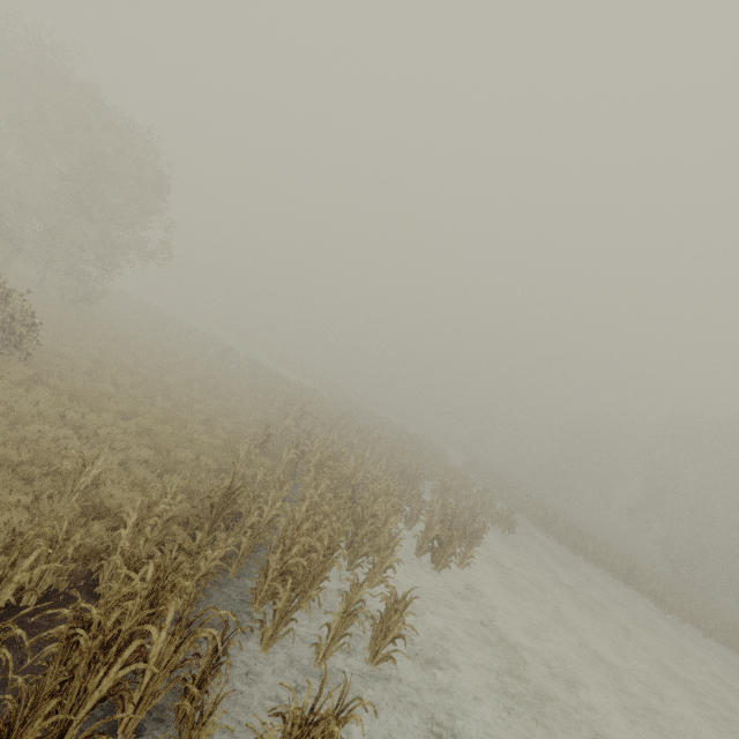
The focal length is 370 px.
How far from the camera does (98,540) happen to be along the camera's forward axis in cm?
656

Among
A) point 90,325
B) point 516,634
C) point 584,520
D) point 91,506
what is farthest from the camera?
point 584,520

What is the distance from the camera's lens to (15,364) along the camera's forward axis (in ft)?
36.3

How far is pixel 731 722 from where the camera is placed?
13.5m

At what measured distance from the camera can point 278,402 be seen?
83.1 feet

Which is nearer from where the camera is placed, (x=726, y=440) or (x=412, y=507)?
(x=412, y=507)

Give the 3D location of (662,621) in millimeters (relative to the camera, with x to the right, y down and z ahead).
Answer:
(17614, 15182, 22234)

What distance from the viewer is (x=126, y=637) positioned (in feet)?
12.2

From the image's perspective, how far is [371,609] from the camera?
9.24 metres

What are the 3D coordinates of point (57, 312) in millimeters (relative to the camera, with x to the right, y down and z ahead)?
(-17144, -3137, 20281)

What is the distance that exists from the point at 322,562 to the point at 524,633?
9.13 metres

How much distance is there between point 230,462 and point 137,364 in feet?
30.4

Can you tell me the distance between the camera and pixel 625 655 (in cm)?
1470

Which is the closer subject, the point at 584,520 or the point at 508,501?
the point at 508,501

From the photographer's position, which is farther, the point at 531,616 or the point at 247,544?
the point at 531,616

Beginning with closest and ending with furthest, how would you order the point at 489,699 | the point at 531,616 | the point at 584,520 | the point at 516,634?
the point at 489,699
the point at 516,634
the point at 531,616
the point at 584,520

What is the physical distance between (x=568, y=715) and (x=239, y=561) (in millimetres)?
9146

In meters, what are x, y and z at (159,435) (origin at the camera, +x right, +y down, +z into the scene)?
(-6.13, 1.94, 10.80)

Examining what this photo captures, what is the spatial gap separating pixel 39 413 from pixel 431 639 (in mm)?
11800

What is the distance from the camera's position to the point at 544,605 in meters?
15.5
